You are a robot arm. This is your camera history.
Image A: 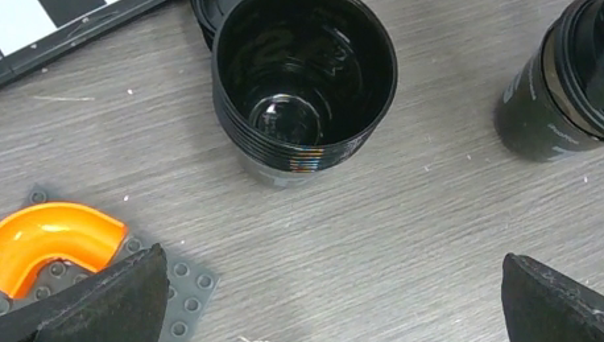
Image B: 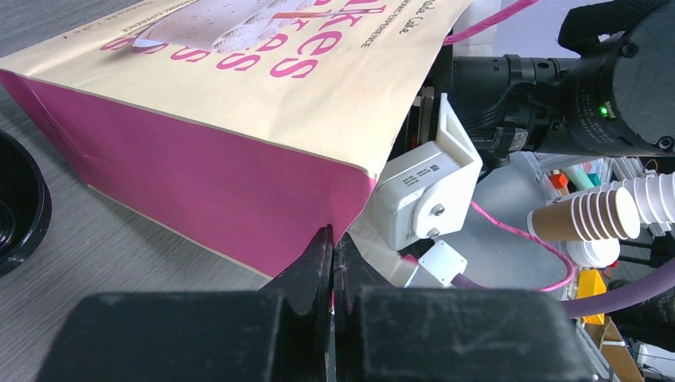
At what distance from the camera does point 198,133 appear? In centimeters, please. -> It's about 14.4 centimeters away.
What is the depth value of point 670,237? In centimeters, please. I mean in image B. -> It's 159.5 centimeters away.
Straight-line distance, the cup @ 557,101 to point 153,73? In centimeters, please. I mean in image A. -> It's about 26.1 centimeters.
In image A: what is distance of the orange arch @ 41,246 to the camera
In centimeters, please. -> Its depth is about 33.2 centimeters.
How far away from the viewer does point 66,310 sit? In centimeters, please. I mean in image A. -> 10.2 centimeters.
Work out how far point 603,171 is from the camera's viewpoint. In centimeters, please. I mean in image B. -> I'd say 96.7 centimeters.
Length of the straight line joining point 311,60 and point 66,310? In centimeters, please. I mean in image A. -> Somewhere around 25.3 centimeters.
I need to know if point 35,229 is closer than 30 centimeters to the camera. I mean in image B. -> yes
